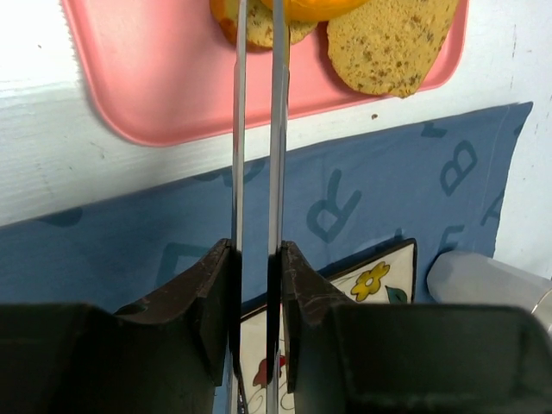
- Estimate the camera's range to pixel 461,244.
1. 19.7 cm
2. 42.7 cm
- 2. 42.7 cm
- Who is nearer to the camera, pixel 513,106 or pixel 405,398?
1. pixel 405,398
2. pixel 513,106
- 1. pixel 405,398
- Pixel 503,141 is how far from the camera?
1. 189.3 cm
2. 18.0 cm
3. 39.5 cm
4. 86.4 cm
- 3. 39.5 cm
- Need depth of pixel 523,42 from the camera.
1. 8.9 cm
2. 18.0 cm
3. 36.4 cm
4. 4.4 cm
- 3. 36.4 cm
